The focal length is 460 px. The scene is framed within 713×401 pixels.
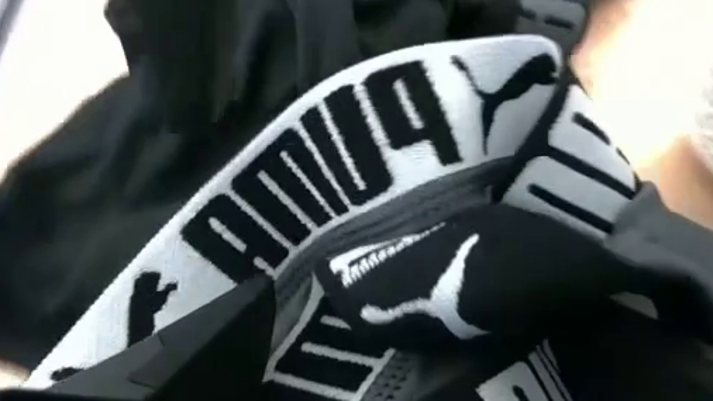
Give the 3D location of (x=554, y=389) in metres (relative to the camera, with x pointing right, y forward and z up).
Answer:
(0.041, 0.091, -0.039)

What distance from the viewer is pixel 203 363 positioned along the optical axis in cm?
6.9

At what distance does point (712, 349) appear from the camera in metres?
0.069

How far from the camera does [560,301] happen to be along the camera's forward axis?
82mm

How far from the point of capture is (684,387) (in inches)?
2.49

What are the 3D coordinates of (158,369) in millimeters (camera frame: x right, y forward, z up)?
(-27, 62, -23)

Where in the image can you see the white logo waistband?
[382, 176]

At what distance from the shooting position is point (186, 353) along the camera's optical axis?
0.067 m

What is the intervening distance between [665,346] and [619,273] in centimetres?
1.5

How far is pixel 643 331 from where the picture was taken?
75mm

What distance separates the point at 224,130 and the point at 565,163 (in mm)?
163

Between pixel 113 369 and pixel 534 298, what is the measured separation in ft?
0.228

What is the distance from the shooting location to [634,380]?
7.3 cm

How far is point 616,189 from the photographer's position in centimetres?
10.6

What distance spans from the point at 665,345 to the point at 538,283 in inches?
0.85
